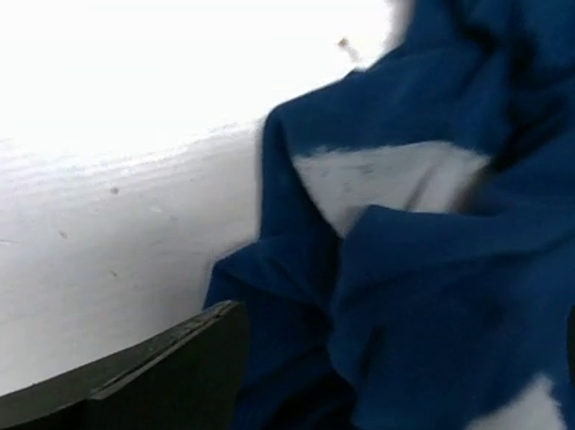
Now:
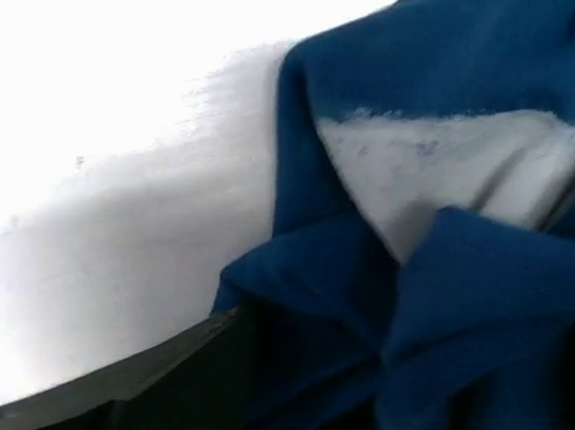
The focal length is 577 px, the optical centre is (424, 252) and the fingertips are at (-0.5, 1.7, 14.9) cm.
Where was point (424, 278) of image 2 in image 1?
[358, 245]
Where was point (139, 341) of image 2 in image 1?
[147, 331]
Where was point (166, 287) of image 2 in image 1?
[175, 285]
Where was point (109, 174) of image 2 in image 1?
[135, 201]
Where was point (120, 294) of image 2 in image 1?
[139, 291]
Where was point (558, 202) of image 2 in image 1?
[463, 204]
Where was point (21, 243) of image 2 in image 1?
[65, 253]
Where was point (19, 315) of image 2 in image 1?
[61, 308]
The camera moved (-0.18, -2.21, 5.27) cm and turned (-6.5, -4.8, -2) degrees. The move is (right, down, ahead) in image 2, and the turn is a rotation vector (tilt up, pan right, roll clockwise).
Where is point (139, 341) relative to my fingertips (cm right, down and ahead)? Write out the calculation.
Match in image 1: (147, 331)
Lens distortion: small
Corrected for the turn = (147, 331) rotated by (6.5, 4.8, 2) degrees = (205, 255)
Disparity in y = 255 - 341 = -86 px
Pixels from centre = 255 - 252 = 3 px
Depth = (focal length * move down - pixels from centre * move ahead) / disparity = (577 * (-2.21) - 3 * 5.27) / (-86) = (-1275.17 - 15.81) / (-86) = -1290.98 / (-86) = 15.0 cm
Right of the camera = (x - centre x) * depth / focal length = (139 - 424) * 15.0 / 577 = -7.4 cm
Down from the camera = (y - centre y) * depth / focal length = (341 - 252) * 15.0 / 577 = 2.3 cm
Offset = (right, down, depth) - fingertips = (-7.4, 2.3, 15.0) - (-0.5, 1.7, 14.9) = (-6.9, 0.6, 0.1) cm
Is that point where the fingertips would close? no
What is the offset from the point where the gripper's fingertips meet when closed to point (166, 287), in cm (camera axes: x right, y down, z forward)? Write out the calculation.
Match in image 1: (175, 285)
Lens distortion: small
Corrected for the turn = (175, 285) rotated by (6.5, 4.8, 2) degrees = (230, 212)
Disparity in y = 212 - 287 = -75 px
Pixels from centre = 212 - 252 = -40 px
Depth = (focal length * move down - pixels from centre * move ahead) / disparity = (577 * (-2.21) - (-40) * 5.27) / (-75) = (-1275.17 - (-210.8)) / (-75) = -1064.37 / (-75) = 14.2 cm
Right of the camera = (x - centre x) * depth / focal length = (166 - 424) * 14.2 / 577 = -6.3 cm
Down from the camera = (y - centre y) * depth / focal length = (287 - 252) * 14.2 / 577 = 0.9 cm
Offset = (right, down, depth) - fingertips = (-6.3, 0.9, 14.2) - (-0.5, 1.7, 14.9) = (-5.8, -0.8, -0.7) cm
Is that point where the fingertips would close? no
